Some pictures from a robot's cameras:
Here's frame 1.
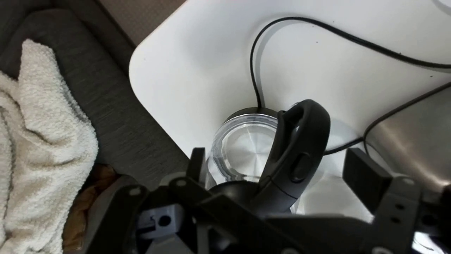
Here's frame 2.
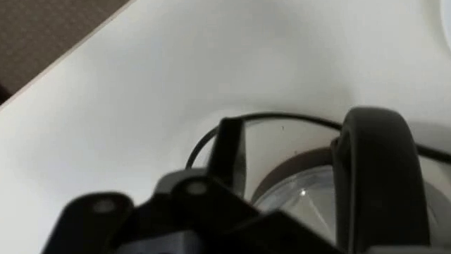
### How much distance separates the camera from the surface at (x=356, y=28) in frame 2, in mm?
353 mm or so.

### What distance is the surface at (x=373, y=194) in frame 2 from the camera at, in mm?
Close to 250 mm.

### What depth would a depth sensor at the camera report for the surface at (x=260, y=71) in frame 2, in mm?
Somewhere near 377 mm.

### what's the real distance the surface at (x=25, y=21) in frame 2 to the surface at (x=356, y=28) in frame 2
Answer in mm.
Roughly 1010 mm.

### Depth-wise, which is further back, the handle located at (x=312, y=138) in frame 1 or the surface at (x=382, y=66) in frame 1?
The surface at (x=382, y=66) in frame 1 is farther.

